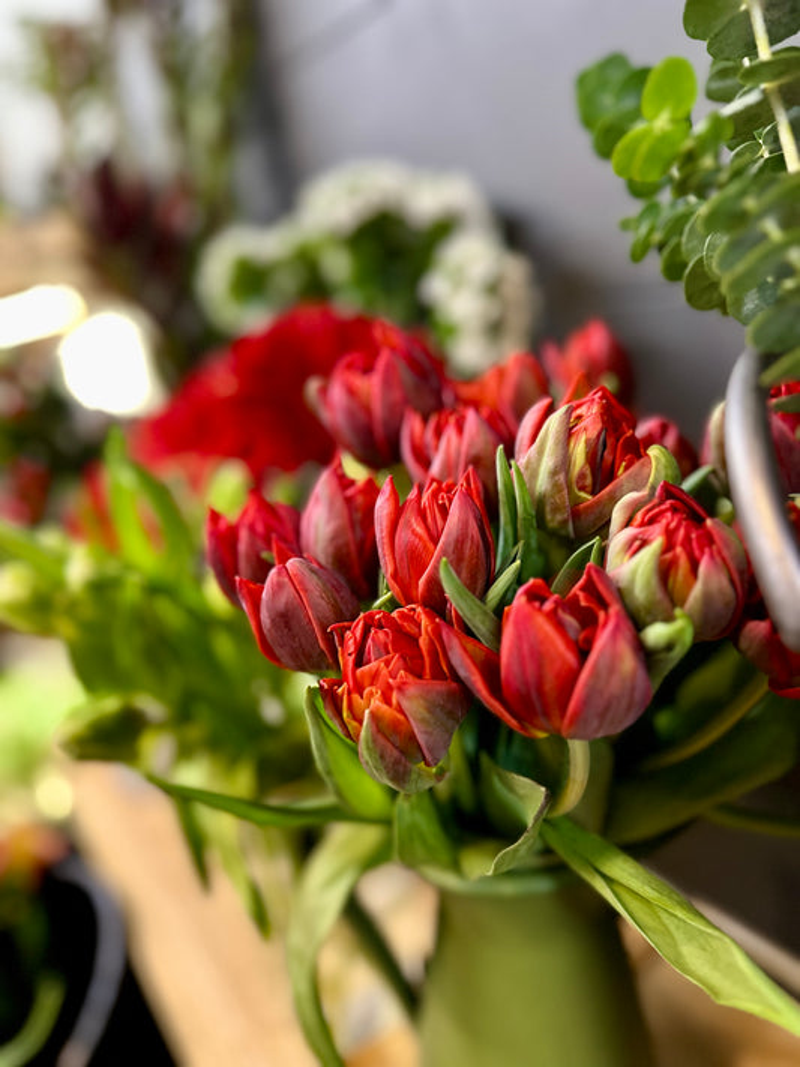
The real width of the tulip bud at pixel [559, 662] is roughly 0.06 meters.
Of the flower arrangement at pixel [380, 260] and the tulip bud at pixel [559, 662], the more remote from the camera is the flower arrangement.
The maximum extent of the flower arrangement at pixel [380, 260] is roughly 0.21 meters.
